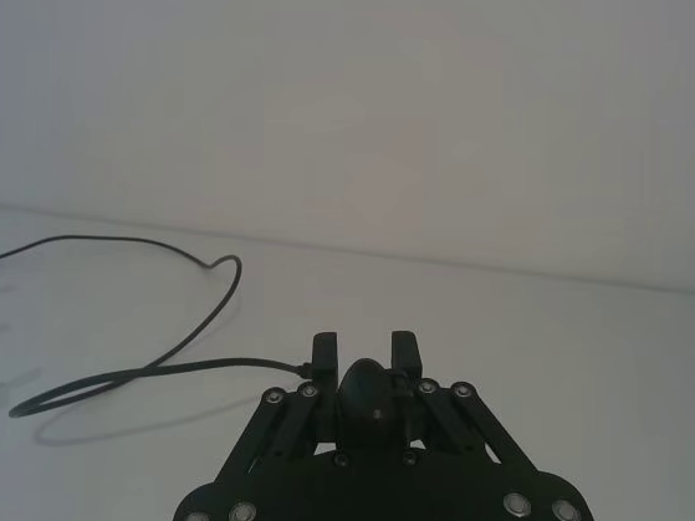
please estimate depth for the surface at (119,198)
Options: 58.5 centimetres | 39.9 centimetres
58.5 centimetres
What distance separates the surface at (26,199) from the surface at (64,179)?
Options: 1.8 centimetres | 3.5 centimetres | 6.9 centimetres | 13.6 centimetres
6.9 centimetres
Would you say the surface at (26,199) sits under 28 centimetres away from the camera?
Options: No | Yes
No
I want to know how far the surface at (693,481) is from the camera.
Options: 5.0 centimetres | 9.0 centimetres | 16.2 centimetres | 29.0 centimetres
29.0 centimetres
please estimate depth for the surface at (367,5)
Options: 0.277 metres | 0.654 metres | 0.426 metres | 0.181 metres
0.426 metres
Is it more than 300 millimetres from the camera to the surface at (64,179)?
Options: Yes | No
Yes
